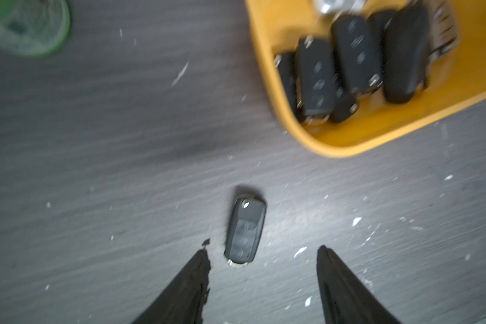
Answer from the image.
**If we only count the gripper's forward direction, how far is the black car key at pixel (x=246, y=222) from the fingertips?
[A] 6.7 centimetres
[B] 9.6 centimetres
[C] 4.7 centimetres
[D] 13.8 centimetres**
A

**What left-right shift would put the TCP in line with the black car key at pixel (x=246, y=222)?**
1.3 centimetres left

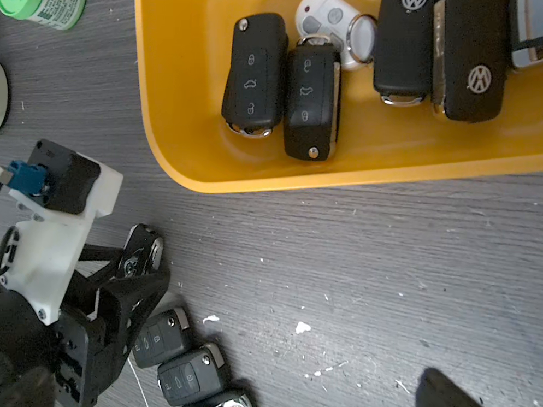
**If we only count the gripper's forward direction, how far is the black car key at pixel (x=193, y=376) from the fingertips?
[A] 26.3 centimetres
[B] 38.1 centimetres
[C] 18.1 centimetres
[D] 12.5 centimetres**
D

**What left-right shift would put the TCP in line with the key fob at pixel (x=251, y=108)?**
0.2 centimetres right

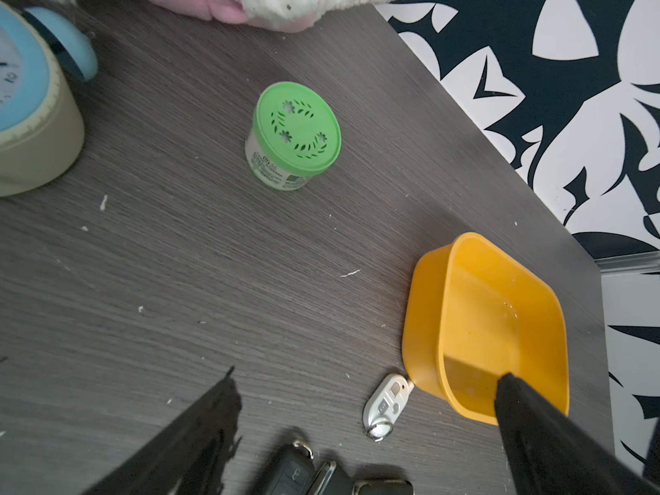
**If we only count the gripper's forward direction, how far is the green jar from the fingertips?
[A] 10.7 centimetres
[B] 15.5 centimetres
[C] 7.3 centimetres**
B

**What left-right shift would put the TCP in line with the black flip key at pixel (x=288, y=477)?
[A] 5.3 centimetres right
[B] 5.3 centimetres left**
B

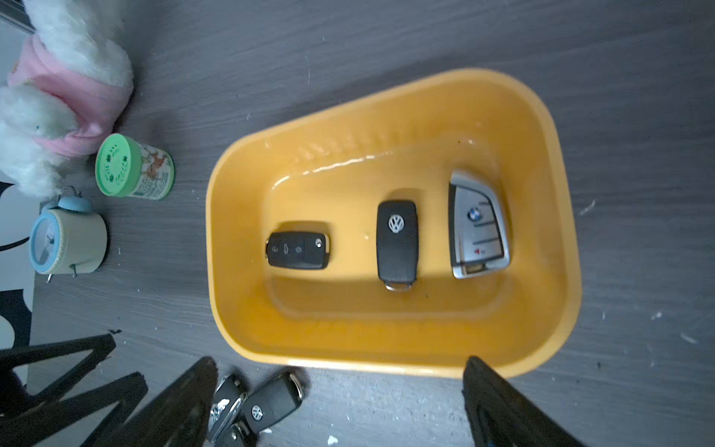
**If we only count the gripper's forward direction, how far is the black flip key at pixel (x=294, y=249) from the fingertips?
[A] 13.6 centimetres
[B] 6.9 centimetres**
A

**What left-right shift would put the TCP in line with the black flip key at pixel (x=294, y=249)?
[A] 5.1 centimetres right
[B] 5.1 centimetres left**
B

